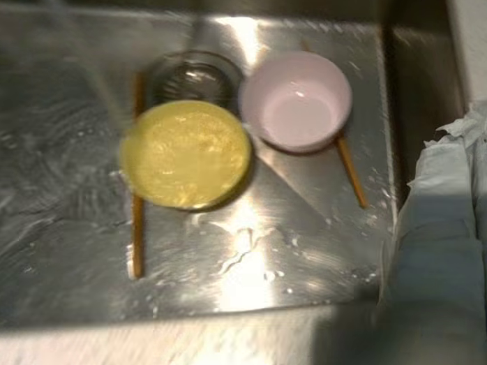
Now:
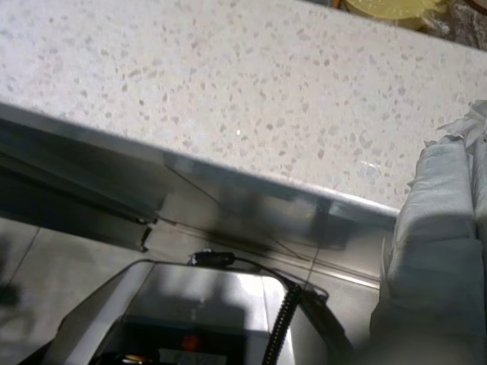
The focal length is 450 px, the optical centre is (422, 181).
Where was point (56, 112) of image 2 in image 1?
out of view
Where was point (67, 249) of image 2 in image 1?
out of view
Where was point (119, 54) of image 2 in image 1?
out of view
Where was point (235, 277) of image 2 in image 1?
out of view
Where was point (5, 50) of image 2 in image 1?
out of view
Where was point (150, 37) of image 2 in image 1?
out of view
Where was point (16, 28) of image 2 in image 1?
out of view
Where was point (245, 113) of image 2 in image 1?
out of view
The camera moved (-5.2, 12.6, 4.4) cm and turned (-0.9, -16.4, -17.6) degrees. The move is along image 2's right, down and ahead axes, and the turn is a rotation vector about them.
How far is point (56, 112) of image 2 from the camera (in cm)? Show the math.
Match in image 1: out of view, so can't triangulate
Estimated depth ≈ 21.4 cm
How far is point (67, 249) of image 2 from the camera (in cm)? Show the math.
Match in image 1: out of view, so can't triangulate
Estimated depth ≈ 103.0 cm
